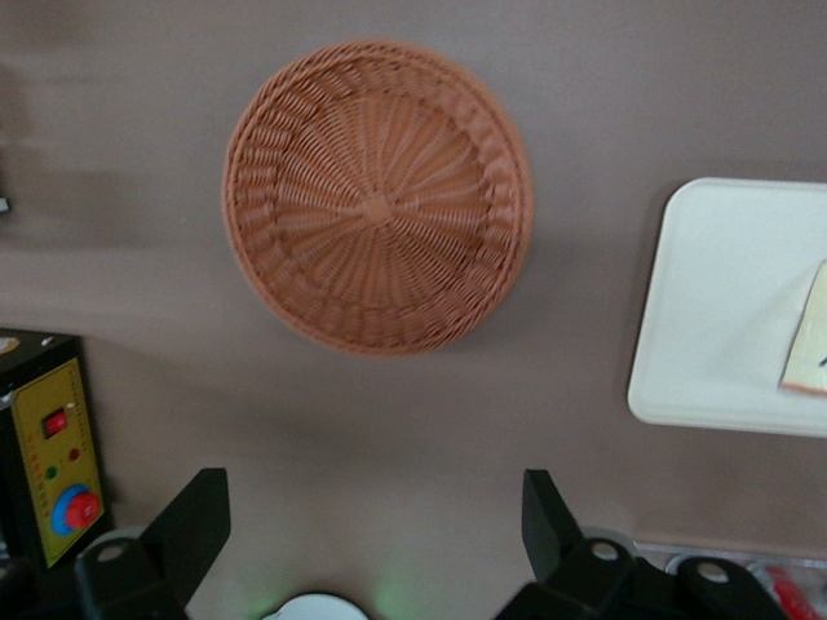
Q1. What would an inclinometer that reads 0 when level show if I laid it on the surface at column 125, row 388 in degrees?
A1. 0

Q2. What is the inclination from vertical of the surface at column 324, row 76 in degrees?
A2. 28

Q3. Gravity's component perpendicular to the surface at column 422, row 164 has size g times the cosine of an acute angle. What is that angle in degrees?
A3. 1

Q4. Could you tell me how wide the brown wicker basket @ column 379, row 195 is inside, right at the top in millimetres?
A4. 276

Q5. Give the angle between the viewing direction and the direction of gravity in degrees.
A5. 19

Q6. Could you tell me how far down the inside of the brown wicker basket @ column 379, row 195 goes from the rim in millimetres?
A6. 46

